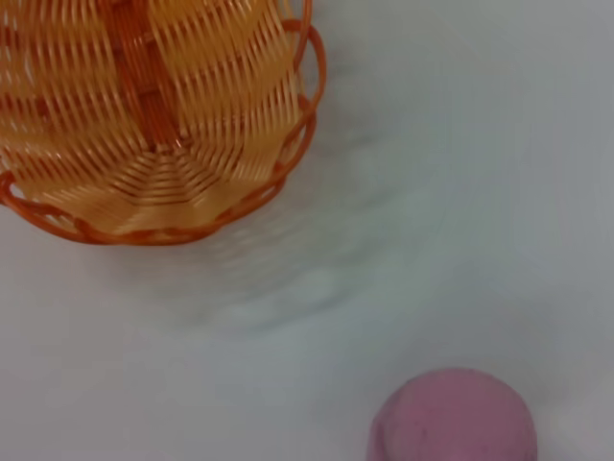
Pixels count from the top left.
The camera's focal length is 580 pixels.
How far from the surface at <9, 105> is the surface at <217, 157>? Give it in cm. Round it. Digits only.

7

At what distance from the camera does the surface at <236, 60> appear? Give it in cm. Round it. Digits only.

23

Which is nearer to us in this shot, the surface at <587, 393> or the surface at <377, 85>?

surface at <587, 393>

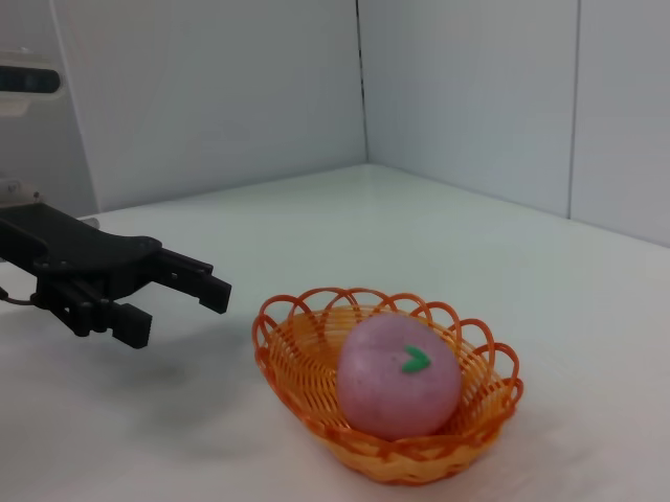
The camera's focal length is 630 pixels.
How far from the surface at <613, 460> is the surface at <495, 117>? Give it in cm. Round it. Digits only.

47

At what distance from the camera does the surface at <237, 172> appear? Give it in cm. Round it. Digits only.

89

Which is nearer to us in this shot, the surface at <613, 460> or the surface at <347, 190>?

surface at <613, 460>

